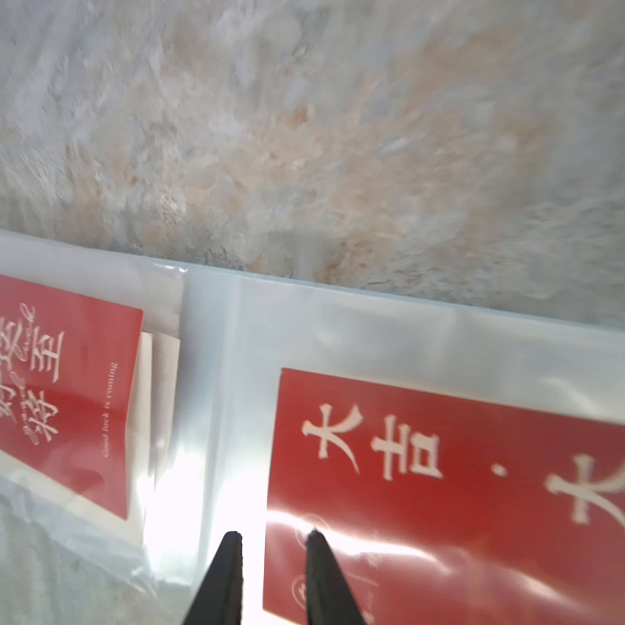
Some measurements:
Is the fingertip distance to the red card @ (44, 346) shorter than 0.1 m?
No
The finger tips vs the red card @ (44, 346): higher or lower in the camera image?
Lower
